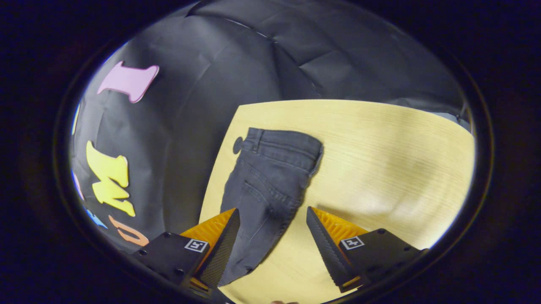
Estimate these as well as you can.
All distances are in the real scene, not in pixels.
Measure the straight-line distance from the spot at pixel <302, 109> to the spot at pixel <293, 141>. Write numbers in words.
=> Nine centimetres
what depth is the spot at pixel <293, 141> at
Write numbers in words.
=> Twenty centimetres
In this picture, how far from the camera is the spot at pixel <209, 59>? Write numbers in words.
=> Thirty-seven centimetres
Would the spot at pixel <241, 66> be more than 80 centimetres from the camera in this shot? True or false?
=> False
